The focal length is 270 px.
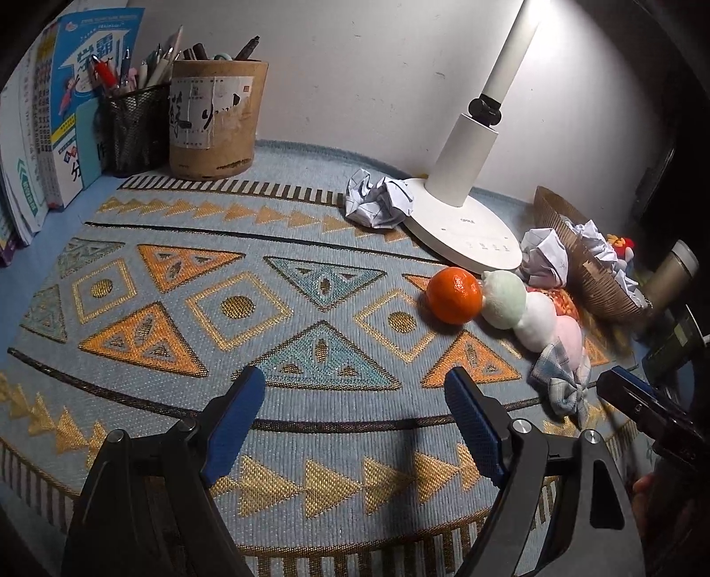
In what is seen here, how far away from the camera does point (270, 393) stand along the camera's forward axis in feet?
0.394

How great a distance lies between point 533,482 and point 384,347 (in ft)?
0.377

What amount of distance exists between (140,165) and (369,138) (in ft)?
0.897

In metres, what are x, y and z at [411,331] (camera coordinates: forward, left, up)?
(0.168, -0.037, -0.022)

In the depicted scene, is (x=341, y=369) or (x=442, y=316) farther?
(x=442, y=316)

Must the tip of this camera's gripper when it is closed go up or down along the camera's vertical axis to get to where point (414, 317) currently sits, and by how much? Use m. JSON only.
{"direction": "up", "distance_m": 0.021}

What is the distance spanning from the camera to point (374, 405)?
0.426 feet

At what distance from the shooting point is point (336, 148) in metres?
0.302

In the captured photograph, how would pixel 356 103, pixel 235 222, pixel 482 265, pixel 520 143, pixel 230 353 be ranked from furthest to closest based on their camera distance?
pixel 520 143 → pixel 356 103 → pixel 482 265 → pixel 235 222 → pixel 230 353

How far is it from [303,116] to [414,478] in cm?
34.9

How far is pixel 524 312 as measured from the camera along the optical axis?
7.04 inches

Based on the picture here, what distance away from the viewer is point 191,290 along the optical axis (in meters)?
0.143

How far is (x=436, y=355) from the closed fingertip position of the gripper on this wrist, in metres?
0.061

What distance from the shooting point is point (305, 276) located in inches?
6.92

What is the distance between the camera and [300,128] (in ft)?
0.912

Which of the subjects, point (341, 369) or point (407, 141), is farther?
point (407, 141)

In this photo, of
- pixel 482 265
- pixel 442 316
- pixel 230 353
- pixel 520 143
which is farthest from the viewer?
pixel 520 143

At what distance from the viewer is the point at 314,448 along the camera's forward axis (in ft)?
0.355

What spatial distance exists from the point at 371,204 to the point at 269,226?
86 mm

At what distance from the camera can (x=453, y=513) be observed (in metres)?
0.097

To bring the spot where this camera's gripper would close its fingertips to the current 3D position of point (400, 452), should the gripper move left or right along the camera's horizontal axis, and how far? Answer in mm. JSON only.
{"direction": "right", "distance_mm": 24}

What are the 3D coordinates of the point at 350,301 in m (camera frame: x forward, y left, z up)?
(0.172, 0.001, -0.003)

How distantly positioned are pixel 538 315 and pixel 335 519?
0.190 m

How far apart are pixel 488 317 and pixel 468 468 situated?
0.109 meters

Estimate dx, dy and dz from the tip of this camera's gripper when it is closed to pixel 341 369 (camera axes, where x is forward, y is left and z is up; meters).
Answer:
(0.008, 0.005, -0.004)

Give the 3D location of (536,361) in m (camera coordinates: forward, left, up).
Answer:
(0.164, -0.136, -0.048)

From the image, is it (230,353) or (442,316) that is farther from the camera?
(442,316)
